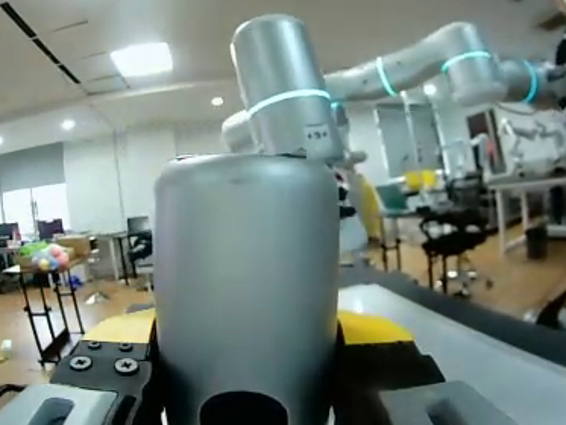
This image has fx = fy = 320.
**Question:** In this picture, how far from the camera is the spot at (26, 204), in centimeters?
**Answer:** 402.4 centimeters

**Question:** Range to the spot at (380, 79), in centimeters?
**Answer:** 67.8 centimeters

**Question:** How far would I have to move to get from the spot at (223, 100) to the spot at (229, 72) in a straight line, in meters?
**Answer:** 0.816 meters

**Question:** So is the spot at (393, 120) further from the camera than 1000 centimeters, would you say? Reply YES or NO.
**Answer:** NO

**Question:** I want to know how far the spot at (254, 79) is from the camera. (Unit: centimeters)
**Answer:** 32.6 centimeters

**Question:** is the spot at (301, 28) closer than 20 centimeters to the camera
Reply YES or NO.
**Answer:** NO

